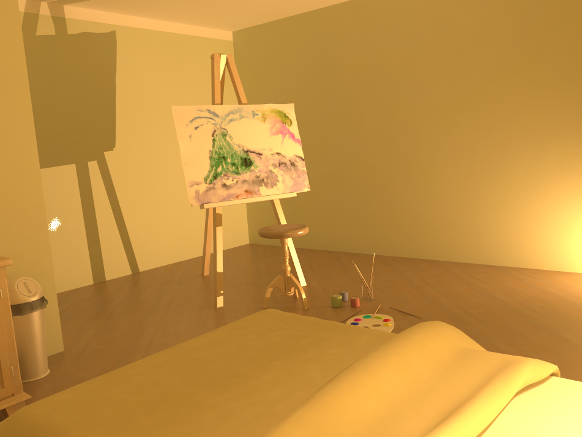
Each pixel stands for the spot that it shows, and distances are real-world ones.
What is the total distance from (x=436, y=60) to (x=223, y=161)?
80.9 inches

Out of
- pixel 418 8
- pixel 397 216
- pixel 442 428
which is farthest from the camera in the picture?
pixel 397 216

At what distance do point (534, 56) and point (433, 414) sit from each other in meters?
3.56

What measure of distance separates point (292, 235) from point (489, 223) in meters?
1.88

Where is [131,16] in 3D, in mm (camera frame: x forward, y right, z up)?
(5076, -1484, 1881)

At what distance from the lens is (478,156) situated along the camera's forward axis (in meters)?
4.48

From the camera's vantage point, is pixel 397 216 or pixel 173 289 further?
pixel 397 216

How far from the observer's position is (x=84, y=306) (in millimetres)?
4131

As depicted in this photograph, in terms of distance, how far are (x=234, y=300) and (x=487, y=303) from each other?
5.81ft

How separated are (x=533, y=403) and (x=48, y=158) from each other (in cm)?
419

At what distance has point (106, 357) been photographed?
306 centimetres

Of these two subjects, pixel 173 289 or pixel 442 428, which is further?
pixel 173 289

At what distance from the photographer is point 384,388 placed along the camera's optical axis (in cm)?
145

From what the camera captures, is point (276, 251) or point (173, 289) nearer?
point (173, 289)

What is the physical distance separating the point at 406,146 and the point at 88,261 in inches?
119

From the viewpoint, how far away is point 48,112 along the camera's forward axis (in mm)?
4502

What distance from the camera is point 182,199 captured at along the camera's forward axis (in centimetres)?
560

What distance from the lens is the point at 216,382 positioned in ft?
5.32

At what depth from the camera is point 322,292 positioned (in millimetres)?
4060

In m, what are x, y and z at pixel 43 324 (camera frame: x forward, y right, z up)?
(2.85, -1.29, -0.55)

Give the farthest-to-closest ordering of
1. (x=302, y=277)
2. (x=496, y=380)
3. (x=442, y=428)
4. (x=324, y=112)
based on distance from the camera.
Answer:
(x=324, y=112) > (x=302, y=277) > (x=496, y=380) > (x=442, y=428)

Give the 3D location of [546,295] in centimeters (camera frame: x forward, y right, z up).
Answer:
(361, 171, -52)

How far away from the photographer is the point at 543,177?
418 centimetres
